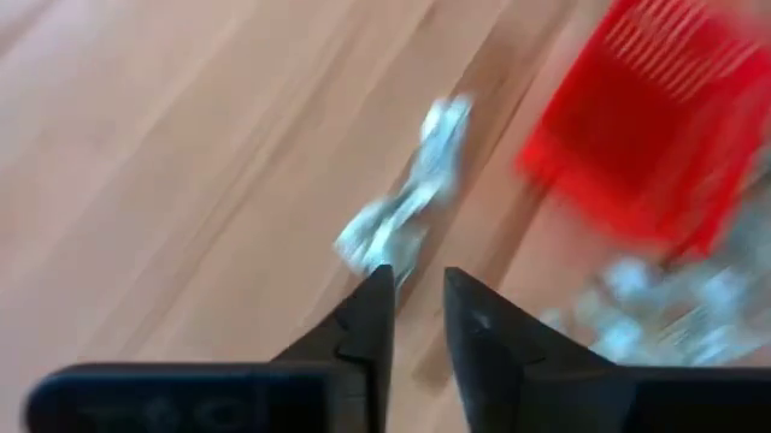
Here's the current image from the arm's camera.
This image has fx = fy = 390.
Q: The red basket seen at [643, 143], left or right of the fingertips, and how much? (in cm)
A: Something like 15.6 cm right.
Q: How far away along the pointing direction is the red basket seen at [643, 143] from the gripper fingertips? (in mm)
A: 158 mm more.
